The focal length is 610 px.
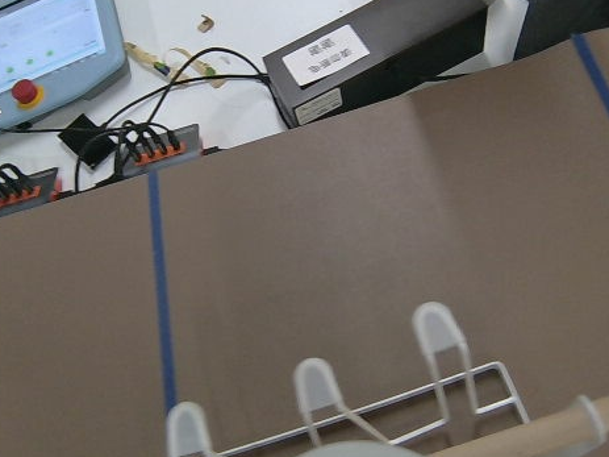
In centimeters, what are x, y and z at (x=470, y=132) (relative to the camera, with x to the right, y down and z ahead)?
(14.1, -8.2, 51.7)

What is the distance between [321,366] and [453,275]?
201 mm

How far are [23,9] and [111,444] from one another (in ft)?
2.05

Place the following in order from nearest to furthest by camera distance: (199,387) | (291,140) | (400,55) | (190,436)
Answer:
(190,436), (199,387), (291,140), (400,55)

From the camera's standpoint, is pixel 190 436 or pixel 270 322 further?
pixel 270 322

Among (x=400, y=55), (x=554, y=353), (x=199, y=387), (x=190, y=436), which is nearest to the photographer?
(x=190, y=436)

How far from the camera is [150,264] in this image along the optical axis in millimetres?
526

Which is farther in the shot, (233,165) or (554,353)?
(233,165)

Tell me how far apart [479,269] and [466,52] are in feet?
0.97

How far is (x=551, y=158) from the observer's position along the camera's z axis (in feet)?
1.62

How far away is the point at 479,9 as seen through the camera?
24.32 inches

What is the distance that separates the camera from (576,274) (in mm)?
452

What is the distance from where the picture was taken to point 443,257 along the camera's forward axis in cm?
47.7

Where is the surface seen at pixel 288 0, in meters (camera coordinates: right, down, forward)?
(-0.020, -0.289, 0.767)

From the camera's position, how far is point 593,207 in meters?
0.47

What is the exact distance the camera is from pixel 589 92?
510mm

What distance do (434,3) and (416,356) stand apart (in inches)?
14.94

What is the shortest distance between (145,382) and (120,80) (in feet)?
1.41

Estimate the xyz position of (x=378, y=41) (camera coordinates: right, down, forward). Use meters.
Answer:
(0.076, -0.193, 0.625)

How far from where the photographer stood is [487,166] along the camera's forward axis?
502 mm

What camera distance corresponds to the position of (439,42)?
2.064ft

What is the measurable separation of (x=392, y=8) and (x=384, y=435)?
0.43m

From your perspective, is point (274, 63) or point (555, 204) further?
point (274, 63)
